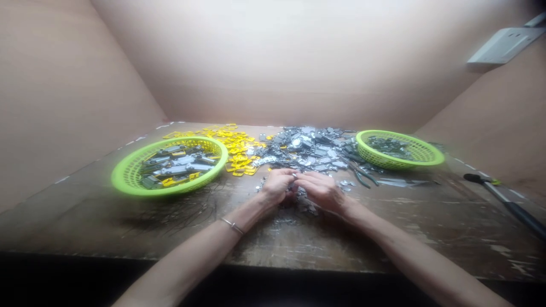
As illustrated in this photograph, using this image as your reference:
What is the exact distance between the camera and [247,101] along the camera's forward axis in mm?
608

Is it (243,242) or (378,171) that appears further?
(378,171)

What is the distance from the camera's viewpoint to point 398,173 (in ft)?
1.347

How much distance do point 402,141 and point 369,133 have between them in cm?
11.4

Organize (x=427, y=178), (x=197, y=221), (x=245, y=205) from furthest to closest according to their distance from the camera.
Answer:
(x=427, y=178)
(x=197, y=221)
(x=245, y=205)

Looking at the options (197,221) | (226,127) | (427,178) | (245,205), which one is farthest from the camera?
(226,127)

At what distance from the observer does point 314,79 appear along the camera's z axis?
56.5 cm

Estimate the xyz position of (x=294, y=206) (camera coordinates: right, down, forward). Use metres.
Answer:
(0.041, 0.160, 0.300)

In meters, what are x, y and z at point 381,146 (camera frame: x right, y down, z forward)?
(0.377, -0.027, 0.477)

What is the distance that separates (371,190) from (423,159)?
0.242 meters

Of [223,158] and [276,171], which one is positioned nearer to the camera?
[276,171]

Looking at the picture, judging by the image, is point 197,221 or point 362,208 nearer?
point 362,208

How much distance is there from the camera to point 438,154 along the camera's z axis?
0.382 metres

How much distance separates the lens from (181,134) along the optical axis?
54.4cm

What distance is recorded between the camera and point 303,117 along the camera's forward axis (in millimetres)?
640

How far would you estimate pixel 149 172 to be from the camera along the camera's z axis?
0.310m

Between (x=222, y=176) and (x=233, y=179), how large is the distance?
3.5cm

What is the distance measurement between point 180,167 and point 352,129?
0.720m

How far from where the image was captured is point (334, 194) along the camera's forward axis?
0.758 ft

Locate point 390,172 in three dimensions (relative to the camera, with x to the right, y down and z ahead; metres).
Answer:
(0.350, 0.080, 0.410)

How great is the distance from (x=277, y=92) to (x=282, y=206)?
1.929 ft

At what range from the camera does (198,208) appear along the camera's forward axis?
29.0 centimetres

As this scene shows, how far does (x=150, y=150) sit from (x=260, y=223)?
14.37 inches
